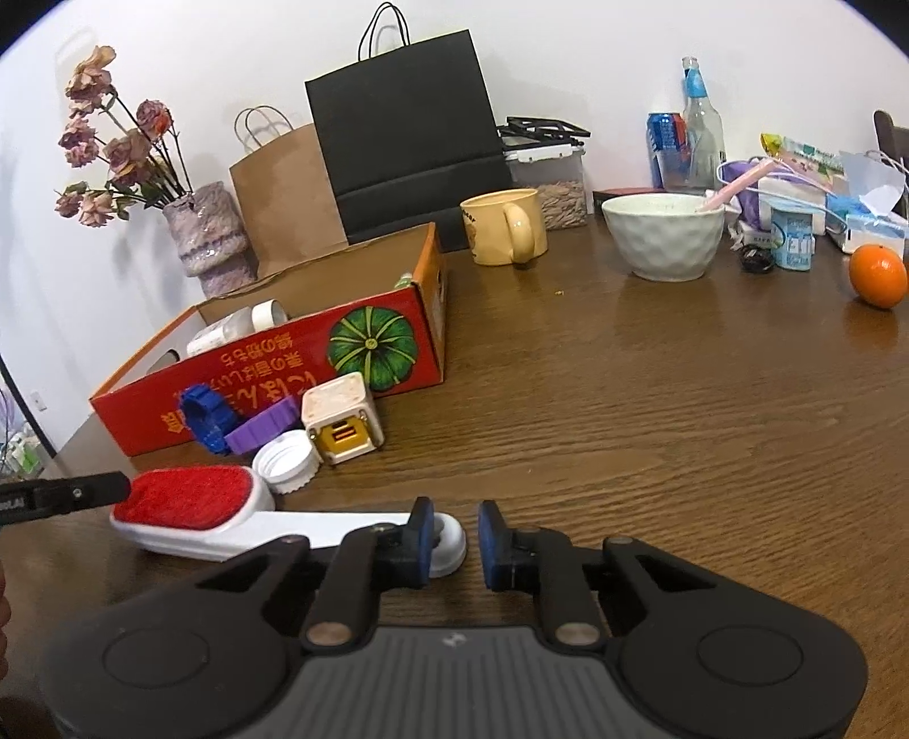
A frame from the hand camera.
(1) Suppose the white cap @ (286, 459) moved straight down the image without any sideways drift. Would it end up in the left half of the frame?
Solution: yes
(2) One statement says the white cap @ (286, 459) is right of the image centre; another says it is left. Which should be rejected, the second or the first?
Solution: the first
